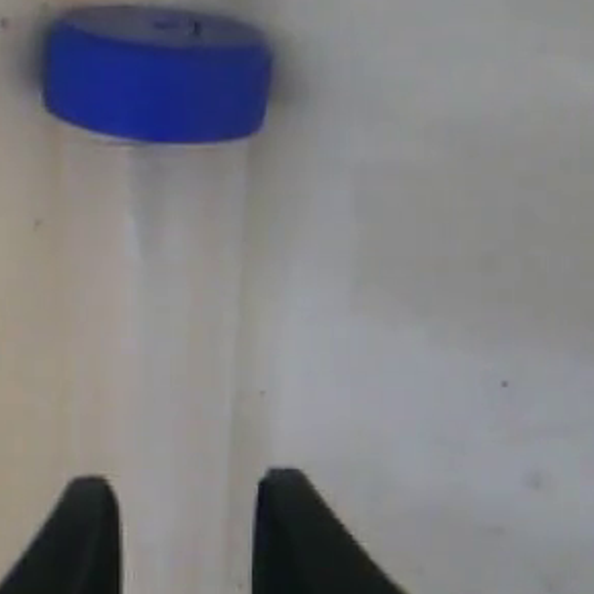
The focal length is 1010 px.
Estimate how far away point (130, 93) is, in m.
0.138
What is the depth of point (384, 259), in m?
0.159
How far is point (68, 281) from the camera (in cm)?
18.2
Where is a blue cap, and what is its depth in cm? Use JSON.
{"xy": [154, 72], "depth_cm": 13.8}
